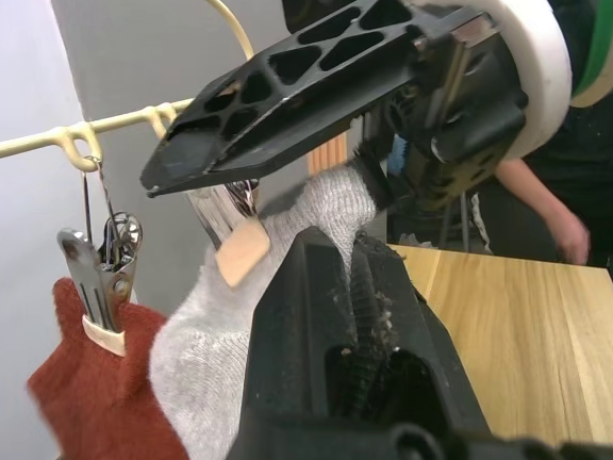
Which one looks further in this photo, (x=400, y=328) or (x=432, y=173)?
(x=432, y=173)

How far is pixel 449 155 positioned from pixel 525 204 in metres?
0.880

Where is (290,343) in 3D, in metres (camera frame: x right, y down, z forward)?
(-0.003, 0.017, 0.064)

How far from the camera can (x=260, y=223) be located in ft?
0.374

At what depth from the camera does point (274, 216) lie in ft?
0.360

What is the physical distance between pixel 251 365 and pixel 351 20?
0.085 m

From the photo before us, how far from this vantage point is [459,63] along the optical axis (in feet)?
0.351

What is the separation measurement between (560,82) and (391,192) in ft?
0.175

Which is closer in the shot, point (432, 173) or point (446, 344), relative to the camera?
point (446, 344)

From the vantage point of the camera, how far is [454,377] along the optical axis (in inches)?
2.67

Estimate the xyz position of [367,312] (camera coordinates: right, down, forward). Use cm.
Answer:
(1.0, 1.4, 7.2)

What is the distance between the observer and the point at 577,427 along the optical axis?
337 millimetres

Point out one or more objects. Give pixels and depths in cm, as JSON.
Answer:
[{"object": "person", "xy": [539, 215], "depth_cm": 87.6}]

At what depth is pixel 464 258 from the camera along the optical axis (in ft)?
1.856

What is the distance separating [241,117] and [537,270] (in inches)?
20.27

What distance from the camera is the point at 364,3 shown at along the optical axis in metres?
0.103

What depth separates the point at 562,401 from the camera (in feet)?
1.191

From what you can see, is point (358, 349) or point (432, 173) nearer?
point (358, 349)
